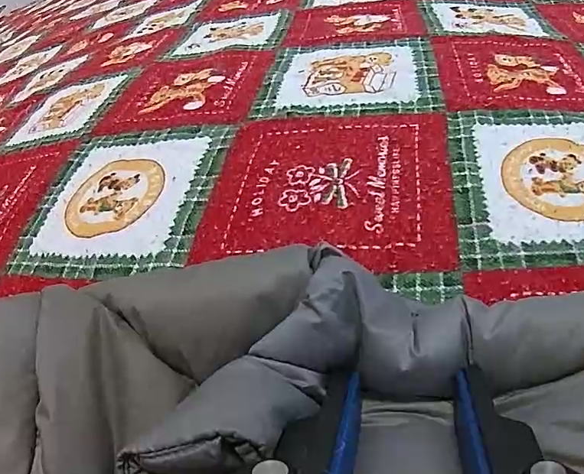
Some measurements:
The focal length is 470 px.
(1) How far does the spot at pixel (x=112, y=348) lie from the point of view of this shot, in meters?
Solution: The spot at pixel (x=112, y=348) sits about 0.112 meters away.
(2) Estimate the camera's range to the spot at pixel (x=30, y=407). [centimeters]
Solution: 10.2 centimeters, roughly.
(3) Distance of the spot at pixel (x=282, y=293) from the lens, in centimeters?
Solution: Roughly 11.4 centimeters.
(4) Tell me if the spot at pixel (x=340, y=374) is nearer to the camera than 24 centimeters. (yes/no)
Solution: Yes.
